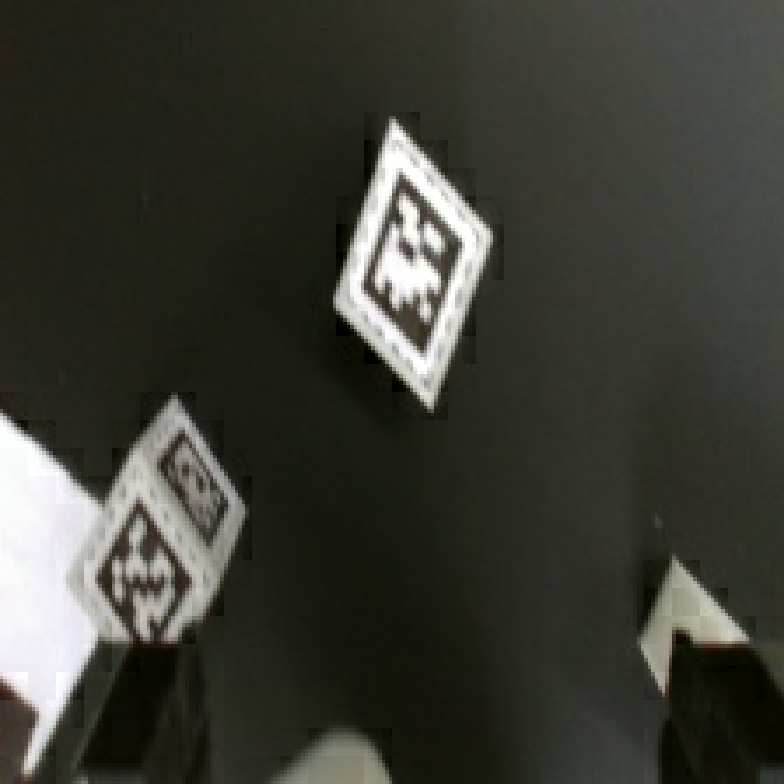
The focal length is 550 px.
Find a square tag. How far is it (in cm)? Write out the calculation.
Position in the image: (418, 253)
Opposite edges: (351, 245), (478, 285)
Size in the image = sqrt((478 - 351)^2 + (285 - 245)^2) = 133 px
Physical size: about 3.3 cm
Distance = focal length * physical size / size in the image = 550 * 3.3 / 133 = 13.6 cm
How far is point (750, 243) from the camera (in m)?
0.172
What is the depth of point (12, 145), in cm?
16.7
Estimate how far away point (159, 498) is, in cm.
15.0
